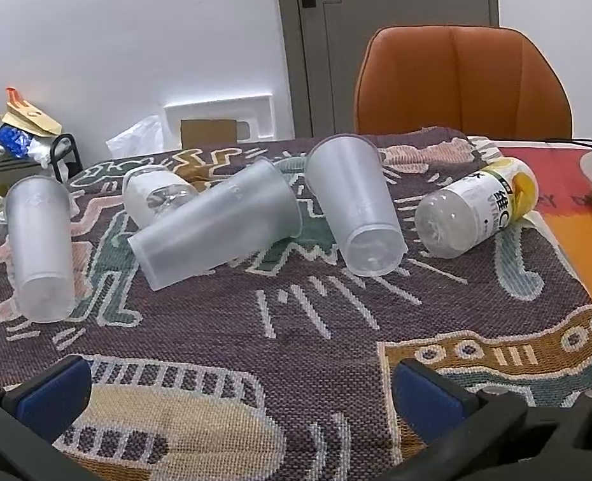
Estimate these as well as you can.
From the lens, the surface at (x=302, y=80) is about 1806 millimeters away.
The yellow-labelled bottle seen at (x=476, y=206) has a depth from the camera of 396 millimeters.
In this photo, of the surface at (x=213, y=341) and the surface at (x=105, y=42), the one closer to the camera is the surface at (x=213, y=341).
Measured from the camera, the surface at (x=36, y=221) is 424 millimeters away.
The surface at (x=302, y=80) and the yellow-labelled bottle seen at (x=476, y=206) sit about 1537 millimeters from each other.
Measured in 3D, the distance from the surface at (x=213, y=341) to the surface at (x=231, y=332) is 17 millimeters.
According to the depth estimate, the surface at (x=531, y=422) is 80 millimeters from the camera.
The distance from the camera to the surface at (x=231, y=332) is 364 millimeters.
